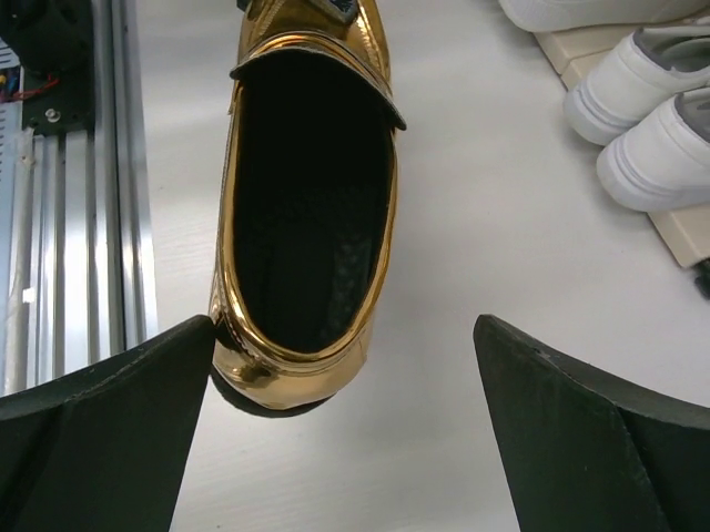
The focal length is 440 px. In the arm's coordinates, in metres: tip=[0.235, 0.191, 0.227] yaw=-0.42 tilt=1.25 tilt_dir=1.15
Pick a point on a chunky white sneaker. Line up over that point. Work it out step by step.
Chunky white sneaker: pixel (655, 169)
Going straight down, the gripper lands at: (346, 394)
Offset right in the image ≈ 0.237 m
Offset up in the image ≈ 0.159 m
Image right, in the arm's axes = (cos(yaw), sin(yaw)) = (cos(-0.42), sin(-0.42)) = (0.913, -0.408)
Image up, in the arm's axes = (-sin(yaw), cos(yaw)) = (0.408, 0.913)
Move = offset right · image right + offset up · image up = 0.237 · (0.913, -0.408) + 0.159 · (0.408, 0.913) = (0.281, 0.048) m
New position = tip + move = (0.235, 0.191) + (0.281, 0.048) = (0.516, 0.239) m
Length of the move = √(0.281² + 0.048²) = 0.285 m
Lined up before the move (within 0.02 m)? 0.285 ≥ 0.02, so no
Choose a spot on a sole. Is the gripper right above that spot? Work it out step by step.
Sole: pixel (597, 126)
Going straight down, the gripper lands at: (346, 394)
Offset right in the image ≈ 0.217 m
Offset up in the image ≈ 0.220 m
Image right, in the arm's axes = (cos(yaw), sin(yaw)) = (cos(-0.42), sin(-0.42)) = (0.913, -0.408)
Image up, in the arm's axes = (-sin(yaw), cos(yaw)) = (0.408, 0.913)
Move = offset right · image right + offset up · image up = 0.217 · (0.913, -0.408) + 0.220 · (0.408, 0.913) = (0.288, 0.112) m
New position = tip + move = (0.235, 0.191) + (0.288, 0.112) = (0.523, 0.303) m
Length of the move = √(0.288² + 0.112²) = 0.309 m
Lined up (within 0.02 m)? 0.309 ≥ 0.02, so no
